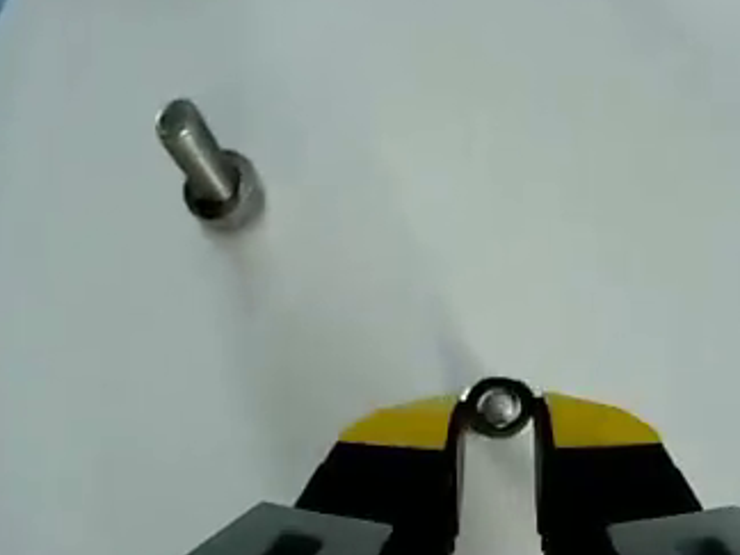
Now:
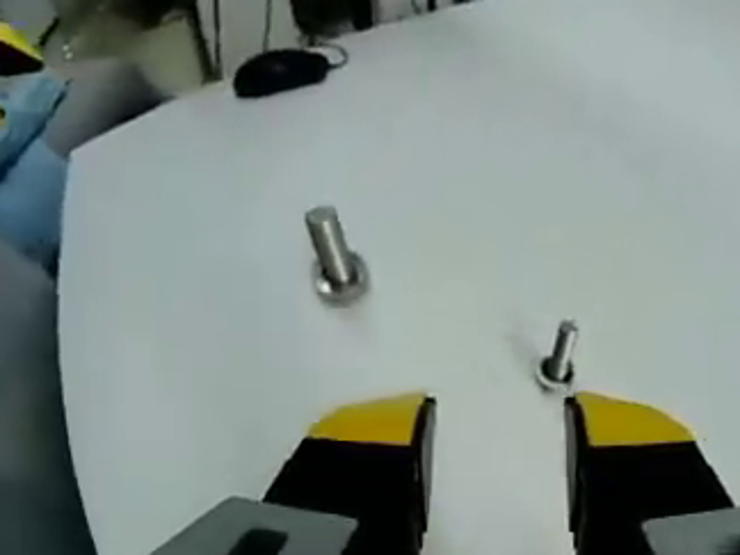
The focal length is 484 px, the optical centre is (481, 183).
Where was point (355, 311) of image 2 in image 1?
[240, 236]
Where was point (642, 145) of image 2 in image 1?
[691, 53]
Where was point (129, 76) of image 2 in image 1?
out of view
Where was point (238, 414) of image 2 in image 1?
[98, 358]
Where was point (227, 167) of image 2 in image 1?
[151, 9]
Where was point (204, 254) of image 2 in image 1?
[96, 128]
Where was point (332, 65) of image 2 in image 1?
out of view
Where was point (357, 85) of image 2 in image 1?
out of view
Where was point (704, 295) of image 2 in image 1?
[724, 304]
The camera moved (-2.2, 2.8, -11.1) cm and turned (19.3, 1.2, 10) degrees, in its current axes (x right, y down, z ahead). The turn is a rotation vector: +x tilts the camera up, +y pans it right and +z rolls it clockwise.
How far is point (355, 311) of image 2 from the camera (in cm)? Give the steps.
In image 1: (240, 236)
Lens distortion: too large to triangulate
Depth: about 28.8 cm
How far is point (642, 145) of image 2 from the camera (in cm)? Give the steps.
In image 1: (691, 53)
Lens distortion: too large to triangulate
Depth: about 42.0 cm
